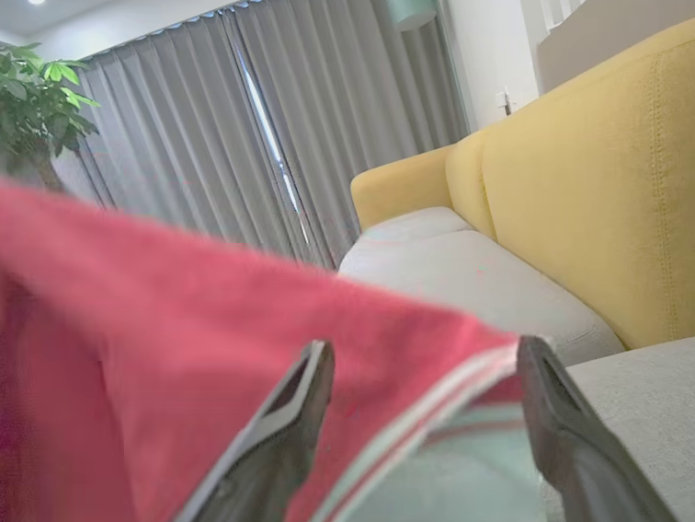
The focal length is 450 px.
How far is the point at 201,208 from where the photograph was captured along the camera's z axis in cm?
392.9

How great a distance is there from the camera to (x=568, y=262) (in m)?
0.782

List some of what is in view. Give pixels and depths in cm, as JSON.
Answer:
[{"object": "yellow backrest", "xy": [684, 178], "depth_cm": 46.8}]

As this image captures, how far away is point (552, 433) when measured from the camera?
0.243 ft

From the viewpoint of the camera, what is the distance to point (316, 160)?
3744mm

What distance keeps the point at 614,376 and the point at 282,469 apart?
0.404m

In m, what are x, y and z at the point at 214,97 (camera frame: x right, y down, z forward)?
(-0.980, -1.218, 3.772)

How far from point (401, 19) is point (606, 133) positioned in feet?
9.195

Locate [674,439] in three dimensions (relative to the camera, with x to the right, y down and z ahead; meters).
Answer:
(0.223, 0.121, 0.268)

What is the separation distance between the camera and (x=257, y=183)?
3.838 metres

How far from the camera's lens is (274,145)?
3.766 metres

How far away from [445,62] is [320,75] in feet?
3.079

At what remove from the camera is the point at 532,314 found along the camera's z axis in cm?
63.9

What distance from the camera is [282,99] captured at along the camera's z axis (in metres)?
3.704

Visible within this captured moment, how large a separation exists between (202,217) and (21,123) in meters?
1.245

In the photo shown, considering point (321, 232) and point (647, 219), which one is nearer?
point (647, 219)

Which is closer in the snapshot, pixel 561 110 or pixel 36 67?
pixel 561 110

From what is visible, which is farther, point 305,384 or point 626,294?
point 626,294
